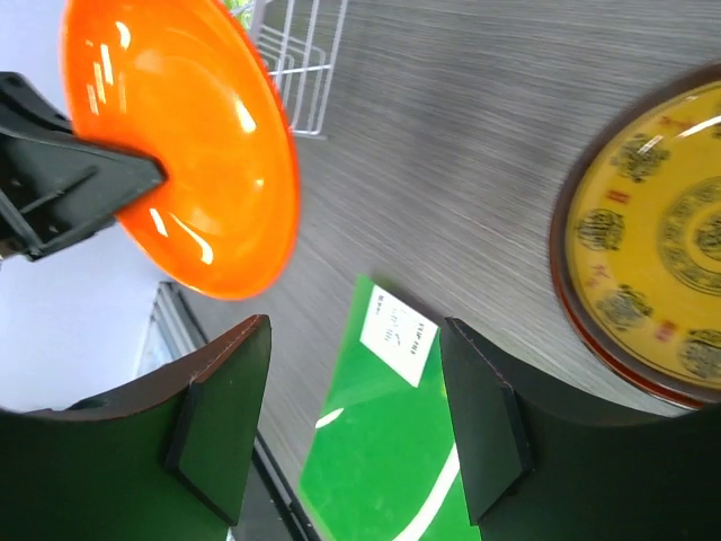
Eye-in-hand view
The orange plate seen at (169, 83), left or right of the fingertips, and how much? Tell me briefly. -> Maybe 8.5 cm to the left.
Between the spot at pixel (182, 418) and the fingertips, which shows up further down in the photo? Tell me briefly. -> In the photo, the spot at pixel (182, 418) appears further down.
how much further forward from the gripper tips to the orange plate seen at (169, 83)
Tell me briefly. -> It's 10.9 cm.
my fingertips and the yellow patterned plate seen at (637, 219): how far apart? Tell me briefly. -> 16.6 cm away.
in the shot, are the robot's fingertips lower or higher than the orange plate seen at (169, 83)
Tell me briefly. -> The robot's fingertips are lower in the shot.
